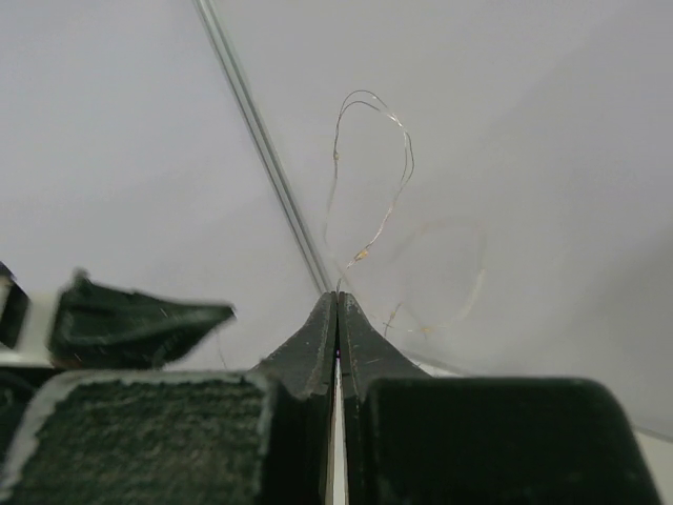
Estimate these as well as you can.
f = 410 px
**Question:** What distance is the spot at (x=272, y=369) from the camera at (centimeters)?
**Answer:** About 8.1 cm.

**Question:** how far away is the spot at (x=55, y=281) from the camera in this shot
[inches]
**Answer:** About 26.9 in.

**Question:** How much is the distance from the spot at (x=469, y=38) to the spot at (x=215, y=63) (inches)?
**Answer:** About 21.1 in.

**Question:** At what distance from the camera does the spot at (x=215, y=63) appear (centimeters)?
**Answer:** About 83.3 cm.

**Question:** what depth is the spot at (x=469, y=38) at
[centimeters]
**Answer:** About 52.6 cm.

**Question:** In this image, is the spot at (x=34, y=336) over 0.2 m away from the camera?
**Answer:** Yes.

